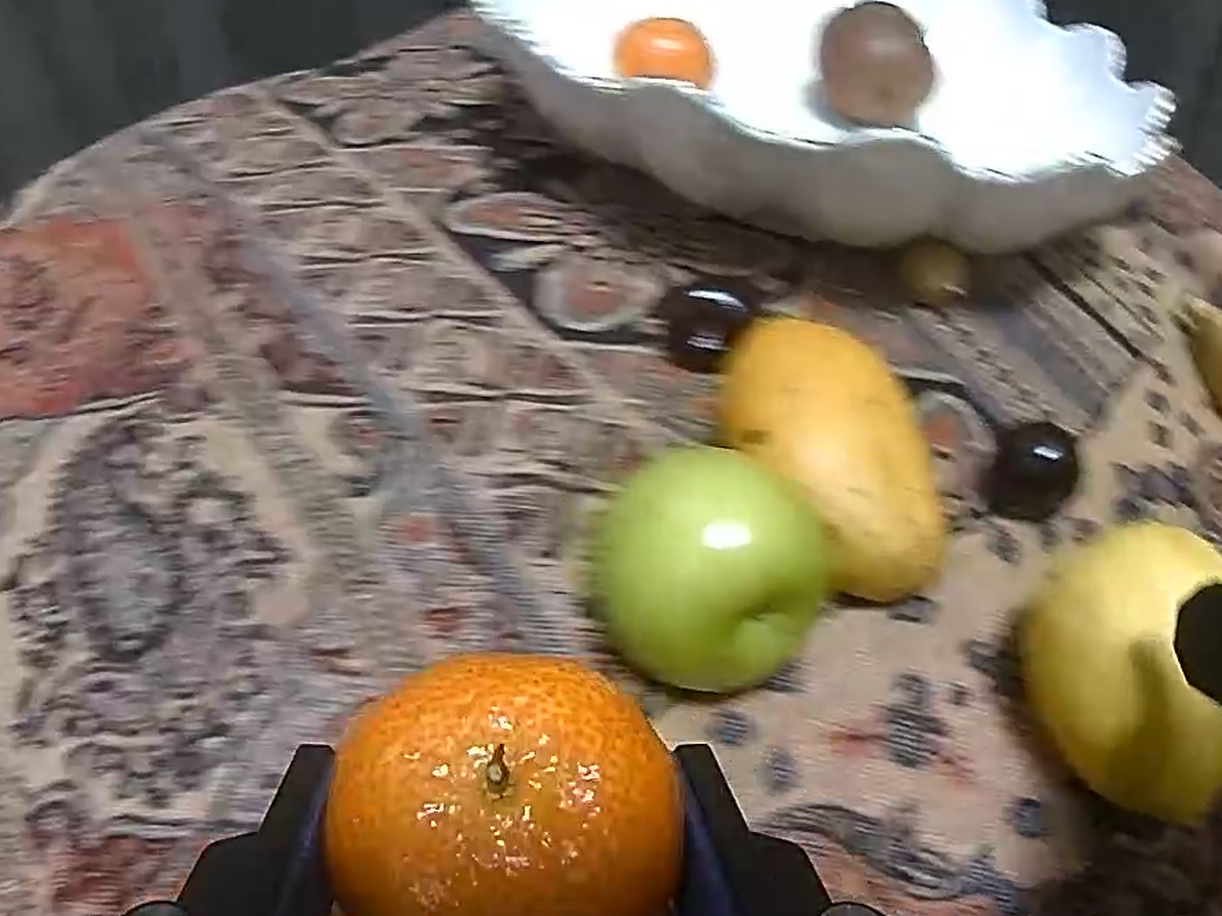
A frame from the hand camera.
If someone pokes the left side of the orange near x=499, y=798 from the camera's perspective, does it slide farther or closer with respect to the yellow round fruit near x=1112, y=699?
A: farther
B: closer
B
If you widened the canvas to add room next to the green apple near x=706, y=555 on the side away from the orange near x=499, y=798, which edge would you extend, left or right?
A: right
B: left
A
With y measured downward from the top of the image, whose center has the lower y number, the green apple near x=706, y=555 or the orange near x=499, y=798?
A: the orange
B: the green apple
B
